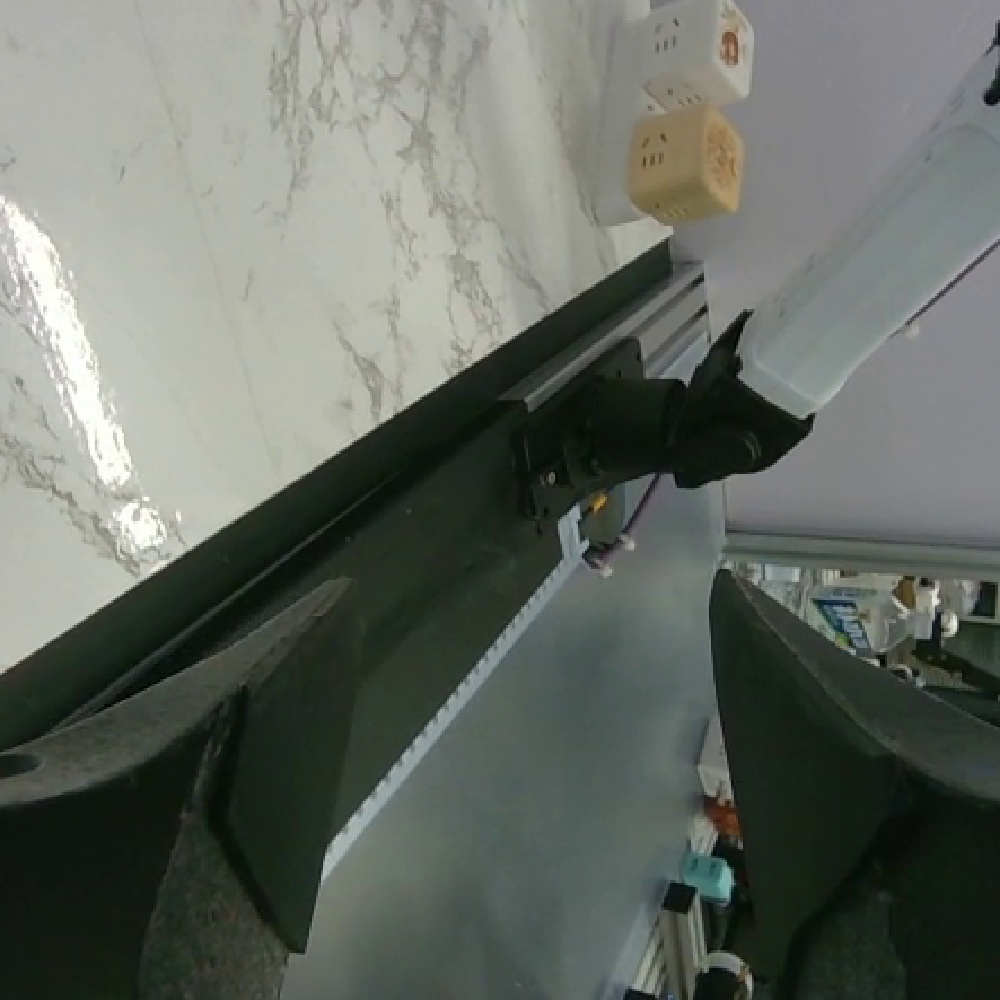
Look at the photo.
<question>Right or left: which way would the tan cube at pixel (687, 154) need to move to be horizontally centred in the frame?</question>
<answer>left</answer>
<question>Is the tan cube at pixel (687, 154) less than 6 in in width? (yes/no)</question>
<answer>yes</answer>
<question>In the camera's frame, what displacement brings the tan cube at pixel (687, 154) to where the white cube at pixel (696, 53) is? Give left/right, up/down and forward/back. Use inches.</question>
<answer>right 0.3, up 2.8, forward 0.5</answer>
